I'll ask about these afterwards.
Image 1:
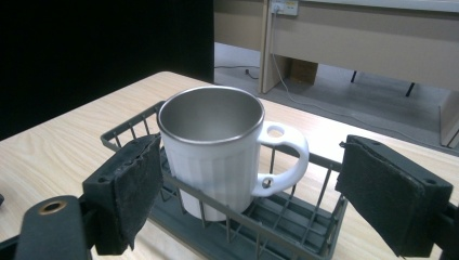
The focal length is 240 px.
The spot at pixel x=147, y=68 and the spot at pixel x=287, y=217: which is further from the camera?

The spot at pixel x=147, y=68

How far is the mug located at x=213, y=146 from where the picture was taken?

158 millimeters

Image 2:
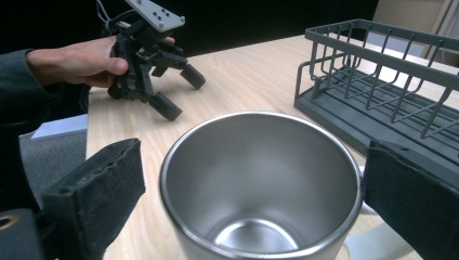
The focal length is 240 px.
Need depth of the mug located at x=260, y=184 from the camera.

155 millimeters

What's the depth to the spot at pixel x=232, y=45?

1114 millimeters

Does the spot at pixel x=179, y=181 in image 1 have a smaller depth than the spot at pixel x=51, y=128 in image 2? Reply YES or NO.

YES

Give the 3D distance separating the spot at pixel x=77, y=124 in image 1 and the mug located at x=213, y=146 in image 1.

397 millimeters

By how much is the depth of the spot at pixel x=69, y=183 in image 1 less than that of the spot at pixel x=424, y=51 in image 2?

1064 millimeters

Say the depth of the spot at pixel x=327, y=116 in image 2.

281 millimeters

